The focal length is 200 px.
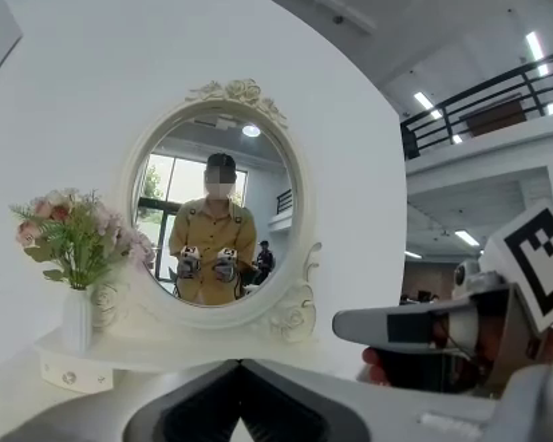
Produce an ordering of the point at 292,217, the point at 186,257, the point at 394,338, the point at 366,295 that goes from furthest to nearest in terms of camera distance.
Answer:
the point at 366,295, the point at 292,217, the point at 186,257, the point at 394,338

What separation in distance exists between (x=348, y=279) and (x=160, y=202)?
61.8 cm

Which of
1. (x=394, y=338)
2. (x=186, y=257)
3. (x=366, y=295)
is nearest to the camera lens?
(x=394, y=338)

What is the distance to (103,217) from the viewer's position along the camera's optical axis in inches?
11.11

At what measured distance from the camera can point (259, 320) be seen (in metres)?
0.486

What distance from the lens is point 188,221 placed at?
18.82 inches

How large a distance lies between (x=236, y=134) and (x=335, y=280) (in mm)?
530

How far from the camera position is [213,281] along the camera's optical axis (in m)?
0.476

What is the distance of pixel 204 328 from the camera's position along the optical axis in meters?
0.427

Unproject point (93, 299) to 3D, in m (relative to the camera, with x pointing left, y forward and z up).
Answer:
(0.398, 0.305, -0.162)

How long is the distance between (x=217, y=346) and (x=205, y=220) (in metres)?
0.330

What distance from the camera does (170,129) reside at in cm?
47.2

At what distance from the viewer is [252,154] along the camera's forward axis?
0.581 m

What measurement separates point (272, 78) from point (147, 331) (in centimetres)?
83.7

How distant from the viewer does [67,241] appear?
0.228 meters

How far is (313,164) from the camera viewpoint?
0.645m

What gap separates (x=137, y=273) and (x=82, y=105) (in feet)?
1.684

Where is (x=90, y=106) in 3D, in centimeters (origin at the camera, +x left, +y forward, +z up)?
(48.5, 39.0, 35.0)

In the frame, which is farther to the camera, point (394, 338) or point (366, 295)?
point (366, 295)

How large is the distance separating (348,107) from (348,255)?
0.587 m

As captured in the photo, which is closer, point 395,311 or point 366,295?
point 395,311

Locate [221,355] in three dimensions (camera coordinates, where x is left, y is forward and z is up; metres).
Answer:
(0.122, 0.407, -0.325)

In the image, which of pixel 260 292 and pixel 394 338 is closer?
pixel 394 338
